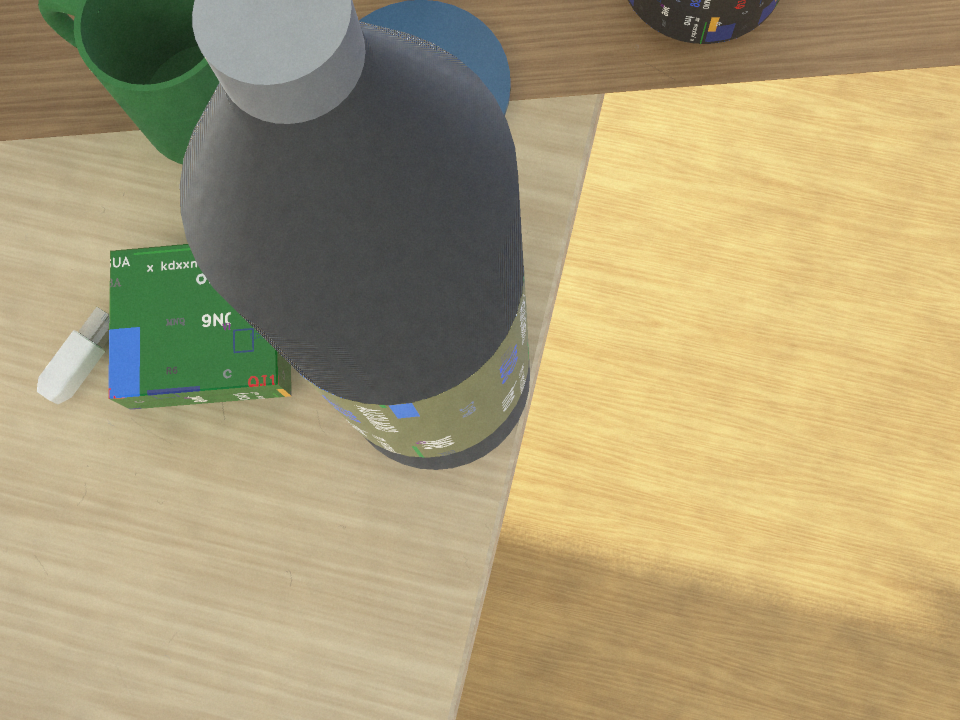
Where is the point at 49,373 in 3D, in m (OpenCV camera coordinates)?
(-0.201, 0.006, 0.496)

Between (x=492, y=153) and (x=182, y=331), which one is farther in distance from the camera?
(x=182, y=331)

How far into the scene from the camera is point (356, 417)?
14.89 inches

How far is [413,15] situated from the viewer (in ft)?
1.771

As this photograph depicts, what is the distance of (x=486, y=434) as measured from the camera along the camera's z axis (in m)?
0.445

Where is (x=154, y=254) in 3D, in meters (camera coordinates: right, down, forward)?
(-0.151, -0.049, 0.493)

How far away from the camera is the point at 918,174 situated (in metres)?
1.406

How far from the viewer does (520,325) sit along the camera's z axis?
1.202ft

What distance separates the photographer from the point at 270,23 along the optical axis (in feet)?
0.647

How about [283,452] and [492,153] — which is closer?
[492,153]

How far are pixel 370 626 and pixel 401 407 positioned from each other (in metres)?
0.168

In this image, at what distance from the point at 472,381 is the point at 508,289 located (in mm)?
50

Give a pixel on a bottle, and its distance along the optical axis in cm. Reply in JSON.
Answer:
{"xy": [364, 221], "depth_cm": 23.6}

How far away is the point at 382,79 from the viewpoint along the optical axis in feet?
0.733

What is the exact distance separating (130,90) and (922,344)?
115.0 centimetres

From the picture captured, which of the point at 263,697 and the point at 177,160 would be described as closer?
the point at 263,697

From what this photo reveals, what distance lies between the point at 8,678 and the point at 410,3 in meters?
0.375

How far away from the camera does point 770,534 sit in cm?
130.9
